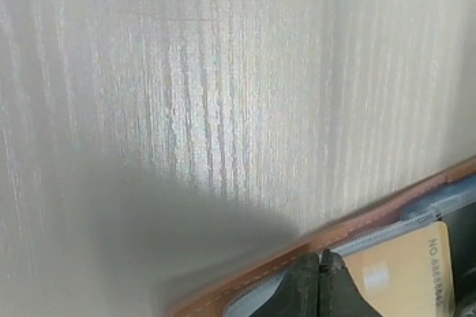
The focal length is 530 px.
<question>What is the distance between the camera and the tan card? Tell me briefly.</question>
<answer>Maybe 17cm.</answer>
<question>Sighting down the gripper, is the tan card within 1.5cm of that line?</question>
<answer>nope</answer>
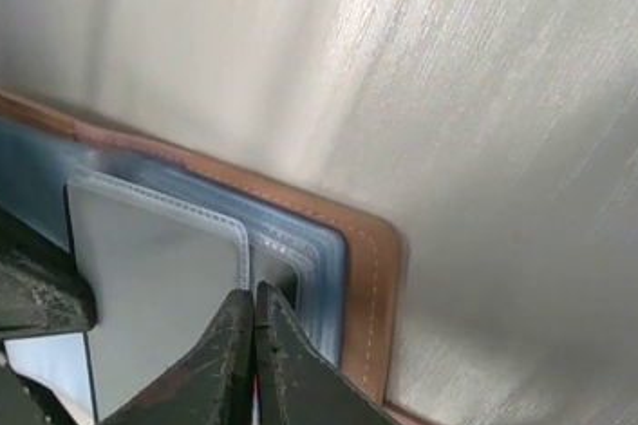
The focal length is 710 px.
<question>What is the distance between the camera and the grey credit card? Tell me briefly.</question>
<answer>Maybe 17cm.</answer>
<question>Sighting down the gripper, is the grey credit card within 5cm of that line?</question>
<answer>yep</answer>
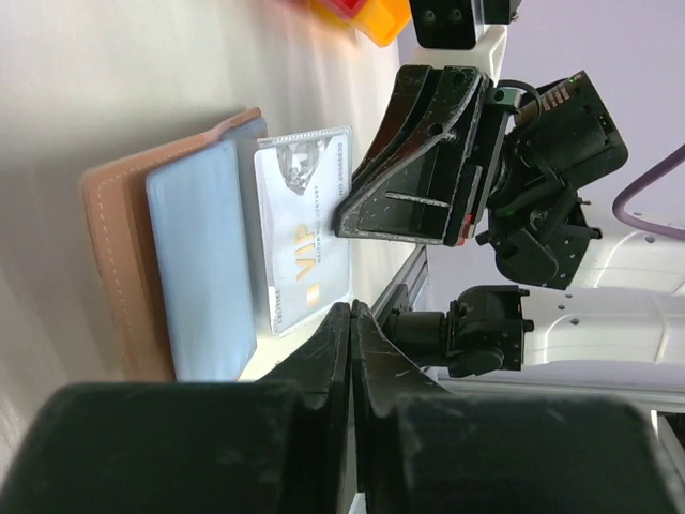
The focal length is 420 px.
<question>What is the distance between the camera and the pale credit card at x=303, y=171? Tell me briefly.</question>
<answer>Maybe 18cm.</answer>
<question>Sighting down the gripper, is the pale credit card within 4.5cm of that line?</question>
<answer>yep</answer>
